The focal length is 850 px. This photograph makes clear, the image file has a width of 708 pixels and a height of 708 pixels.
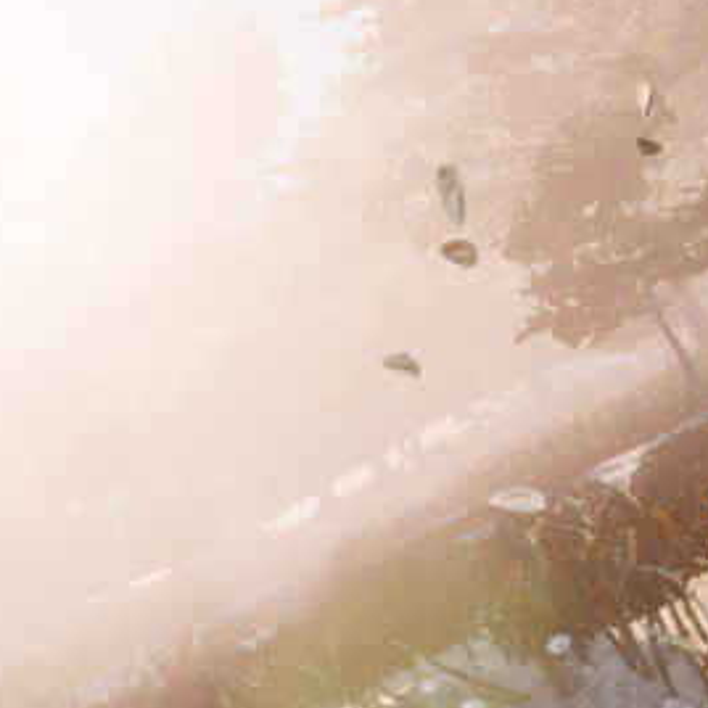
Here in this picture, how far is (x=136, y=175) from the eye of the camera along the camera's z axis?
195 ft

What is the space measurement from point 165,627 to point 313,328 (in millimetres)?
39407

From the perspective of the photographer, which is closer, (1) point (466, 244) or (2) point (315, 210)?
(1) point (466, 244)

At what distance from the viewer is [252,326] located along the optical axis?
6306 cm

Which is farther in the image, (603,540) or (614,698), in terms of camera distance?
(603,540)

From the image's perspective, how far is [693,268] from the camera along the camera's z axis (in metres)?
24.9

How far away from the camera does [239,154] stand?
2575 inches

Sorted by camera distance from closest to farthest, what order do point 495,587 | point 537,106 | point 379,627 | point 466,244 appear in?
point 466,244
point 495,587
point 379,627
point 537,106

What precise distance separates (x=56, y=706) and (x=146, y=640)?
11.3 m

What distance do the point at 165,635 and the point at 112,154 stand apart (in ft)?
106

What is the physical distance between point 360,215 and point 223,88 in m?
12.8

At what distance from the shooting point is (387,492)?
71.7 meters

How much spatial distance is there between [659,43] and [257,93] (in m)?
30.1

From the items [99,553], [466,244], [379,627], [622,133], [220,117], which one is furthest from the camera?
[99,553]

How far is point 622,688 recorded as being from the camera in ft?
25.5

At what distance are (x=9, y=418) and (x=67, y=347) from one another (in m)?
9.81

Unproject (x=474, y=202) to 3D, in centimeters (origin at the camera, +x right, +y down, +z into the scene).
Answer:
(466, -627, 3897)

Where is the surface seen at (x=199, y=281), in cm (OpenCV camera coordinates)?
(-1016, -449, 5370)

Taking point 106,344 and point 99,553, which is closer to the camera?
point 106,344

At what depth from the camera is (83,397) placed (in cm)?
5057

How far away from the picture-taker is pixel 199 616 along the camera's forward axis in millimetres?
43770

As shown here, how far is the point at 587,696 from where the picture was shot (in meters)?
7.90

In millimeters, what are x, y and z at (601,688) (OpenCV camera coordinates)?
(2169, 3070, 7944)
